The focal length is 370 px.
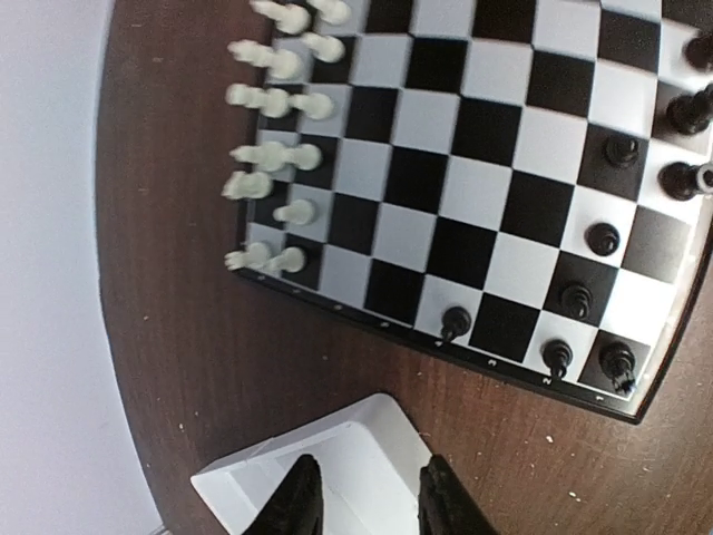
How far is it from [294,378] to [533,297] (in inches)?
7.44

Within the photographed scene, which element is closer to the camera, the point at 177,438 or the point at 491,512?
the point at 491,512

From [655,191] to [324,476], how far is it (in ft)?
1.013

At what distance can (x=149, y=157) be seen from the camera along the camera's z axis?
322 millimetres

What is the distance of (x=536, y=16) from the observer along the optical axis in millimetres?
140

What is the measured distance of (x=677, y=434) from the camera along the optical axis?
0.516 feet

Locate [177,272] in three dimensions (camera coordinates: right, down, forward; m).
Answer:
(-0.180, -0.005, 0.329)

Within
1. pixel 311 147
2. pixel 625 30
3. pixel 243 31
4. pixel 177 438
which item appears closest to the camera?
pixel 625 30

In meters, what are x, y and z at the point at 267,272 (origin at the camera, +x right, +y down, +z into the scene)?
(-0.067, -0.004, 0.250)

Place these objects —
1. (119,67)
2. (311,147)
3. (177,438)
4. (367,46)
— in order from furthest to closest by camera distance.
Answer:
(177,438)
(119,67)
(311,147)
(367,46)

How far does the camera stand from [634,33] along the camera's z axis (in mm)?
120

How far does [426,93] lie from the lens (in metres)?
0.176

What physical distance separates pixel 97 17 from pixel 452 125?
527mm

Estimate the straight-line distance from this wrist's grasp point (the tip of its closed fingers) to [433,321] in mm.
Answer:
118

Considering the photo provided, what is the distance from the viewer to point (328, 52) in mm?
190

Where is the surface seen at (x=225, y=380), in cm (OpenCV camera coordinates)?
(-13.2, 9.6, 32.7)

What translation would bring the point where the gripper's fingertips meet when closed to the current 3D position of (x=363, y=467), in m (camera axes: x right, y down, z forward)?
(-0.003, 0.093, 0.172)

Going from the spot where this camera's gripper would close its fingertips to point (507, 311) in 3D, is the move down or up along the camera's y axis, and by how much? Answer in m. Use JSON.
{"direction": "up", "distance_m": 0.036}

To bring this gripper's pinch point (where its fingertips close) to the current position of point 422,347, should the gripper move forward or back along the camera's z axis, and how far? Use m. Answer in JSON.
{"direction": "forward", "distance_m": 0.114}

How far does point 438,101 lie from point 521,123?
44 millimetres

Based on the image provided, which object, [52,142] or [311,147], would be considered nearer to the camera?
[311,147]

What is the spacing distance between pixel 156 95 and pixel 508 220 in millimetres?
343

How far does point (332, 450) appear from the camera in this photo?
27.6 centimetres

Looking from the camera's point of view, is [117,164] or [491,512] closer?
[491,512]

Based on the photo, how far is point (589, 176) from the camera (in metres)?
0.149

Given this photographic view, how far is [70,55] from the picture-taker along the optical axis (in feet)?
1.078

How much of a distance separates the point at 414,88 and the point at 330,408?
225 millimetres
